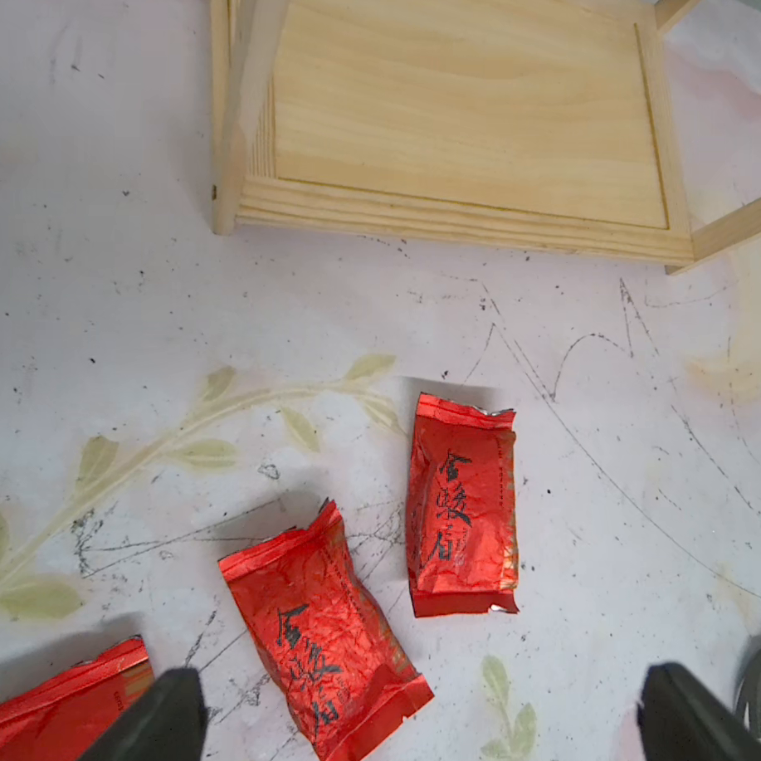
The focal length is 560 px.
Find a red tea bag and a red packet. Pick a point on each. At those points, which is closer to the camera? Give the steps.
Red tea bag: pixel (42, 729), depth ≈ 20.1 cm
Red packet: pixel (336, 662), depth ≈ 23.0 cm
Comparison: 20.1 < 23.0
Closer: red tea bag
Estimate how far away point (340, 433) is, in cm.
27.8
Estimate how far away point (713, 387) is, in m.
0.392
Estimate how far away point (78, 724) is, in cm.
20.5
